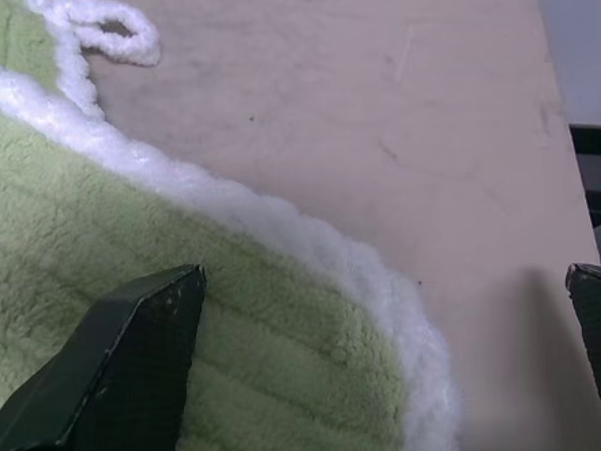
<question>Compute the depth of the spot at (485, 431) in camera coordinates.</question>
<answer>Roughly 9.1 centimeters.</answer>
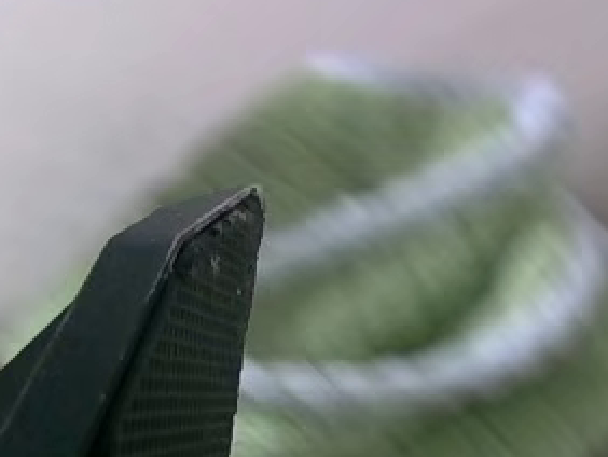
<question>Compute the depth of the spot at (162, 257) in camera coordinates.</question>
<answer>Roughly 7.8 centimeters.</answer>
